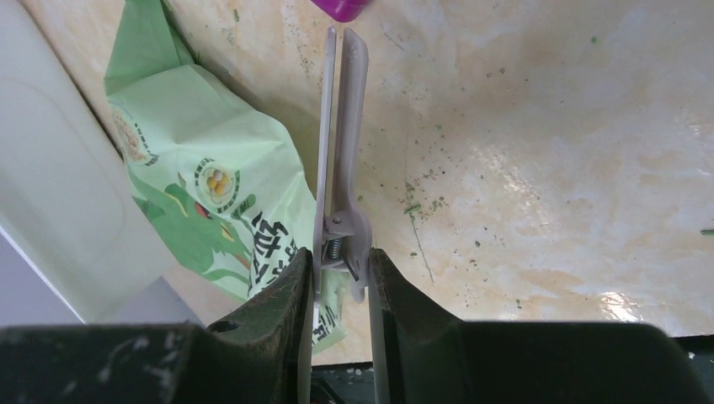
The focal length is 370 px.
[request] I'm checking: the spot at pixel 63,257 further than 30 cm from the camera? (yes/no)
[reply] Yes.
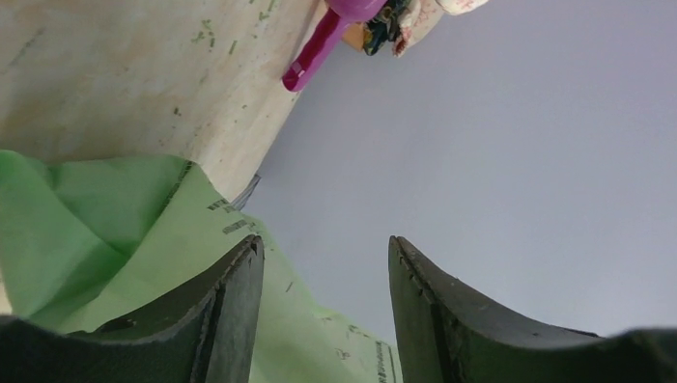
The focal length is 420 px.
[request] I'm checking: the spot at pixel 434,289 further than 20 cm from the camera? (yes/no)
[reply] No.
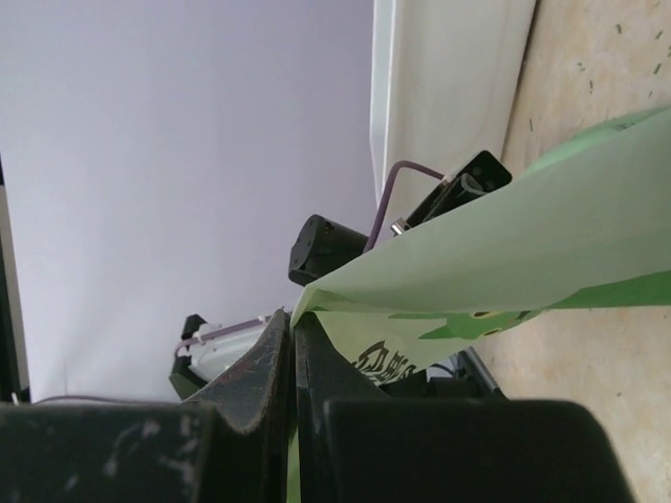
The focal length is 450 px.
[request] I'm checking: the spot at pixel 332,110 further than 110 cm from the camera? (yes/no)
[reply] No.
